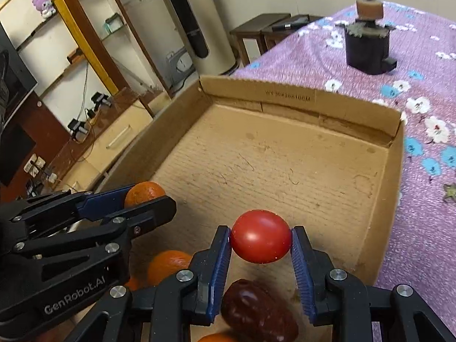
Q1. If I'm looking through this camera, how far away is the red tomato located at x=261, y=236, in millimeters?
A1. 106 mm

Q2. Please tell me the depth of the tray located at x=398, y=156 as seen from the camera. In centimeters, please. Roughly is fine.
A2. 14 cm

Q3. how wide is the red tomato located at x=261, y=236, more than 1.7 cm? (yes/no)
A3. yes

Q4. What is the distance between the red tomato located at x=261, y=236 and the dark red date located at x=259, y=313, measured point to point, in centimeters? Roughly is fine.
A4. 4 cm

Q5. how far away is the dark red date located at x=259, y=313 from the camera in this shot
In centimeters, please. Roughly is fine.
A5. 10 cm

